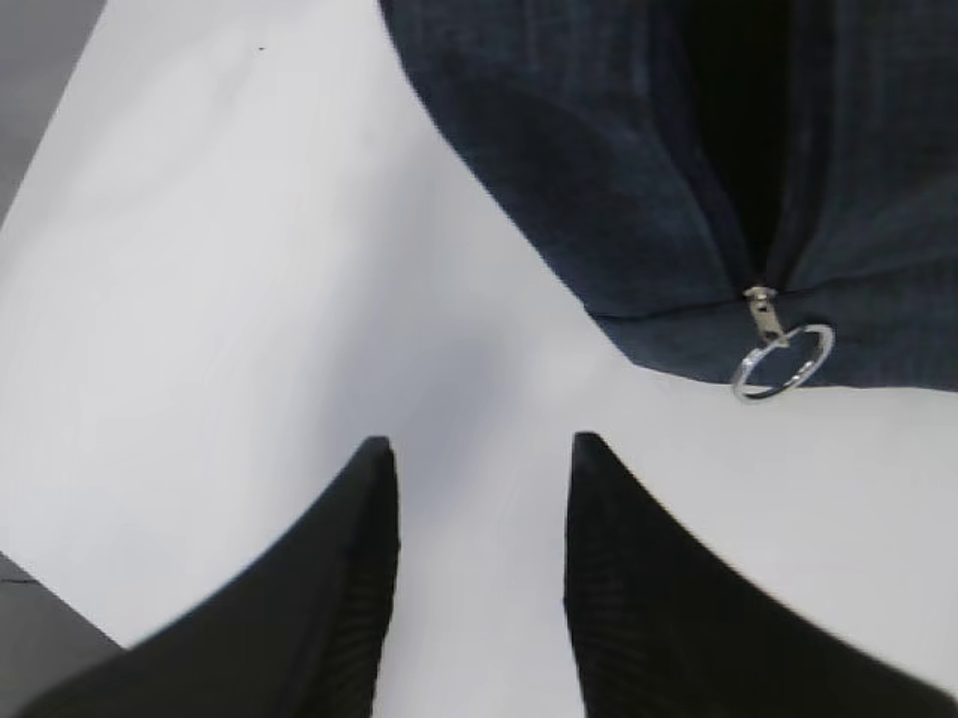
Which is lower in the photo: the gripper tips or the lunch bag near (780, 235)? The gripper tips.
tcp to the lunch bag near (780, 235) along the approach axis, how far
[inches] 1.6 inches.
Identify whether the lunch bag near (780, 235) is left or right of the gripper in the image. Right.
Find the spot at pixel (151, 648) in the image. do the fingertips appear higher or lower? Higher.
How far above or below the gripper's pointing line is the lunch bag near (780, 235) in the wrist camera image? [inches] Up by 1.2 inches.
